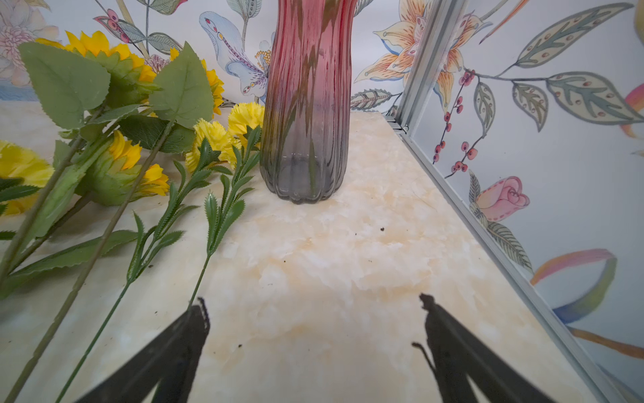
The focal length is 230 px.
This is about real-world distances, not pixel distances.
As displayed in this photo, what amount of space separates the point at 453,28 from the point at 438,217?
31.6 centimetres

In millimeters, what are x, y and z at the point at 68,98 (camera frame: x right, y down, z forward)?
(-243, -86, 221)

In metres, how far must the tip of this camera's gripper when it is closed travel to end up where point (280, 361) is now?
0.088

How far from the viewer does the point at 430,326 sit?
95 mm

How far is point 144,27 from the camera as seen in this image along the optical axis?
345 millimetres

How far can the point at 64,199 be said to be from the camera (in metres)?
0.170

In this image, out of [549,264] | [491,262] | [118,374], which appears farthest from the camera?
[549,264]

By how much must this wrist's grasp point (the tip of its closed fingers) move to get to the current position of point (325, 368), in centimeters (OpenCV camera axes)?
(0.7, 6.3, 6.1)

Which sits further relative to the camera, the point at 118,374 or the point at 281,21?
the point at 281,21

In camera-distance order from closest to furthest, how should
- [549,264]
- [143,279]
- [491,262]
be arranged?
[143,279], [491,262], [549,264]

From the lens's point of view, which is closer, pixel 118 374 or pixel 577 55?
pixel 118 374

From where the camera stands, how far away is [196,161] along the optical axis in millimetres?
272

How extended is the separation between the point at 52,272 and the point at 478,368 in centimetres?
28.1

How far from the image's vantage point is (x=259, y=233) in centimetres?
22.9

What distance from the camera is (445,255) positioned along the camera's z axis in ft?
0.766

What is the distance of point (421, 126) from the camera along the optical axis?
1.537 feet

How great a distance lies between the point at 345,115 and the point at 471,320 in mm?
202

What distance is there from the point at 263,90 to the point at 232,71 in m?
0.058

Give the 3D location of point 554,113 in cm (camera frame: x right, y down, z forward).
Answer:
(27.5, -8.5, 25.7)

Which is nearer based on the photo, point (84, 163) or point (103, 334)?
point (103, 334)

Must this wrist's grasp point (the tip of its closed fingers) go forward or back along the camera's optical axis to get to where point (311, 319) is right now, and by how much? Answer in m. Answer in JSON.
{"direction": "forward", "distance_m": 0.083}

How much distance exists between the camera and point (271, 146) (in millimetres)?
237

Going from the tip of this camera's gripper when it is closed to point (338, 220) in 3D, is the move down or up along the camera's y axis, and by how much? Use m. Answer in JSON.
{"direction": "up", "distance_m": 0.023}

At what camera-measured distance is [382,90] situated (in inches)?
18.14

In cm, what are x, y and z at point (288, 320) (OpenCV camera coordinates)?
(-2.0, 9.2, 17.5)

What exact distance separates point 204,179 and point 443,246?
0.932 feet

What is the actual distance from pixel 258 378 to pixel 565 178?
357 mm
